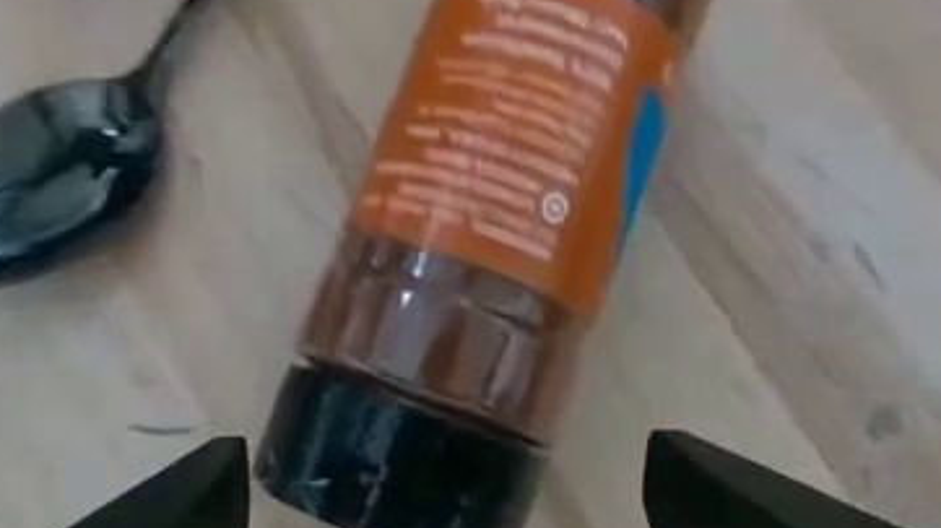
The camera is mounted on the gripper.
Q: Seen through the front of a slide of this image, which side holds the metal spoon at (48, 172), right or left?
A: Left
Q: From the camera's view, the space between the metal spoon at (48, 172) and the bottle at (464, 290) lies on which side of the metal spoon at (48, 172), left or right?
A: Right
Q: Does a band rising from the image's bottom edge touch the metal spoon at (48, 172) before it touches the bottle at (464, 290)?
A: No
